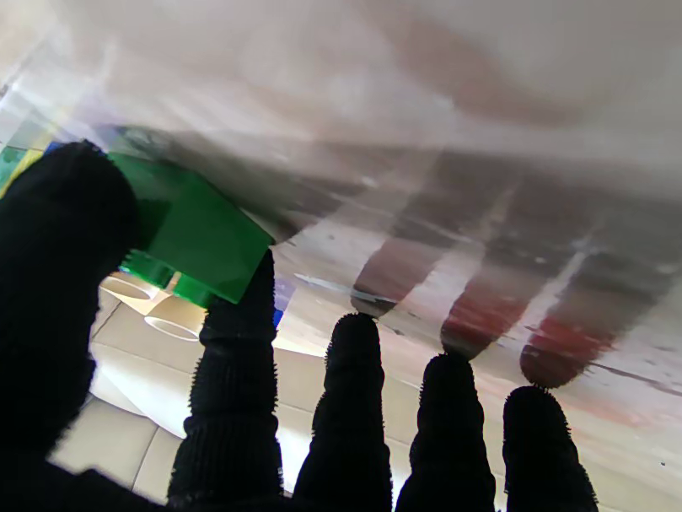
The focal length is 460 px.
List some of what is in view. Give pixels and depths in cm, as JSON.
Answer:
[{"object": "green end brick", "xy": [188, 236], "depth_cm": 9.1}]

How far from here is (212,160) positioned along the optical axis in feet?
0.281

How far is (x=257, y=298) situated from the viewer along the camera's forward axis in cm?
11.8

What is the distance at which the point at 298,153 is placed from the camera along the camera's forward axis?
2.73 inches

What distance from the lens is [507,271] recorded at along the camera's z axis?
0.080m

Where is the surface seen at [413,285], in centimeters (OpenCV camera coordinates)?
(1.7, 0.7, 11.2)

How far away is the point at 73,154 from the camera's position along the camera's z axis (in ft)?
0.232

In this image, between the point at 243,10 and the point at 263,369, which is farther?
the point at 263,369

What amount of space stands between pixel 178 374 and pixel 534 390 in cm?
50.6

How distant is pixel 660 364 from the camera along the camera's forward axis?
94mm

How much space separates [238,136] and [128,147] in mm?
41

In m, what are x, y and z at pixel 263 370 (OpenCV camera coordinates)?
(-0.019, 0.028, 0.114)

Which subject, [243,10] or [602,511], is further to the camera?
[602,511]

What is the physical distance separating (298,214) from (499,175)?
50 mm

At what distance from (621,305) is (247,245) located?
74 mm

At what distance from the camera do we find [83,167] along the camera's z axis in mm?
69

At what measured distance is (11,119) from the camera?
12.0 cm
